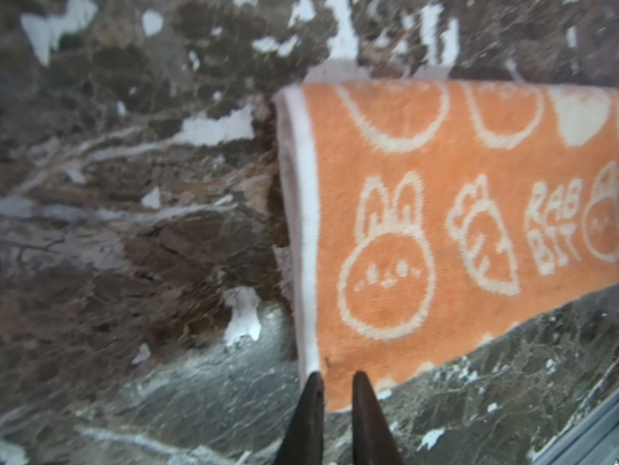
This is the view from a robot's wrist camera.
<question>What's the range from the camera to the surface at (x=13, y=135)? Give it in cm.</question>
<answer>It's about 9.0 centimetres away.</answer>
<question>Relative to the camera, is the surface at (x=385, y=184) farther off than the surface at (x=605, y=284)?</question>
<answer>no</answer>
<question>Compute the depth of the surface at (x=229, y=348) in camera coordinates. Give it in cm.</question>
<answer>It's 12.5 centimetres away.</answer>
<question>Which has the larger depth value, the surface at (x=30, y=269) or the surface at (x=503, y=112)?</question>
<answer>My answer is the surface at (x=503, y=112).</answer>
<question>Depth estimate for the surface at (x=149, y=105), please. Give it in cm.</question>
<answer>The depth is 9.9 centimetres.</answer>
